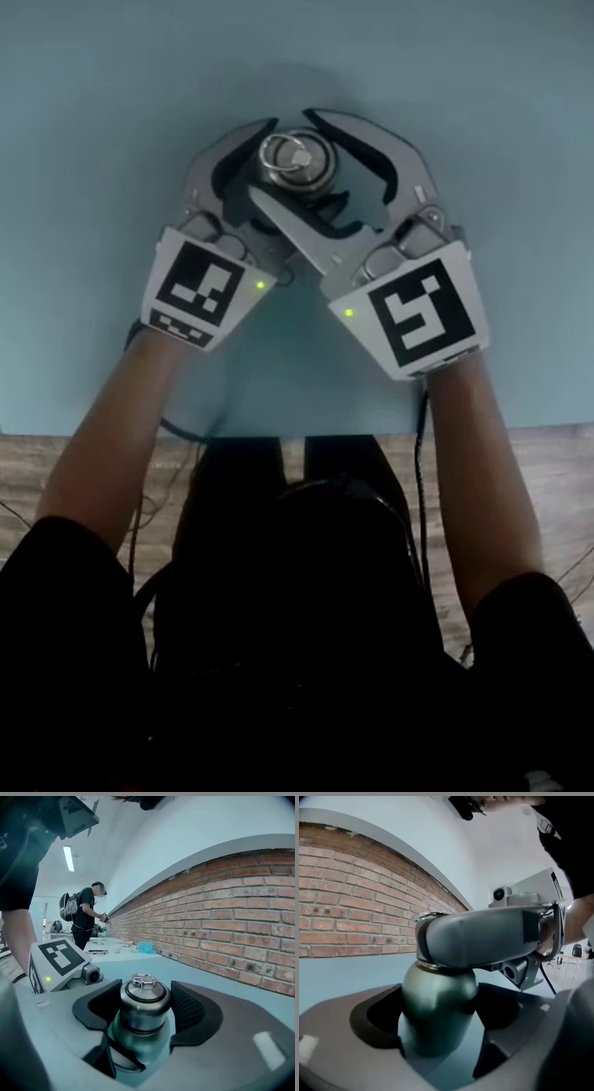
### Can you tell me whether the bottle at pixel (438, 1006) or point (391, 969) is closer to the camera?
the bottle at pixel (438, 1006)

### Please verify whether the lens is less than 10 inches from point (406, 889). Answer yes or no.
no

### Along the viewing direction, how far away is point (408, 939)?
21.9 inches

